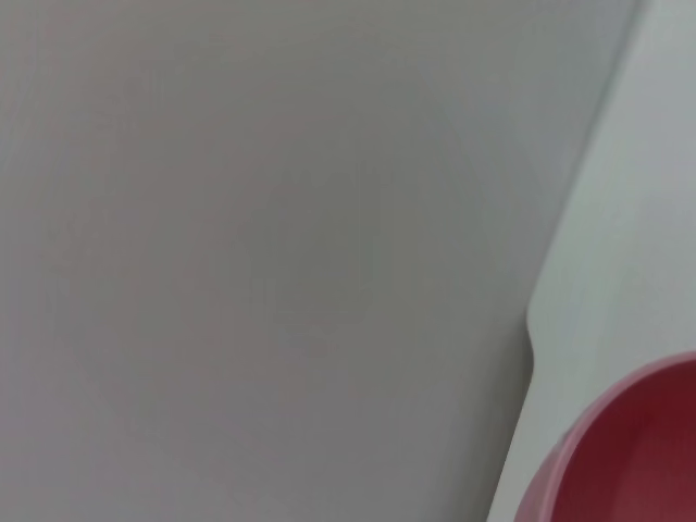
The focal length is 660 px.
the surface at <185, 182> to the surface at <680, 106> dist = 0.357 m
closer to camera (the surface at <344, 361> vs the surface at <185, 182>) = the surface at <185, 182>
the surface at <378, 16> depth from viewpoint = 0.417 m
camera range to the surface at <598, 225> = 0.477 m
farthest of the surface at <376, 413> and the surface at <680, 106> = the surface at <680, 106>
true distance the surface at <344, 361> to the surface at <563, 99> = 0.298 m
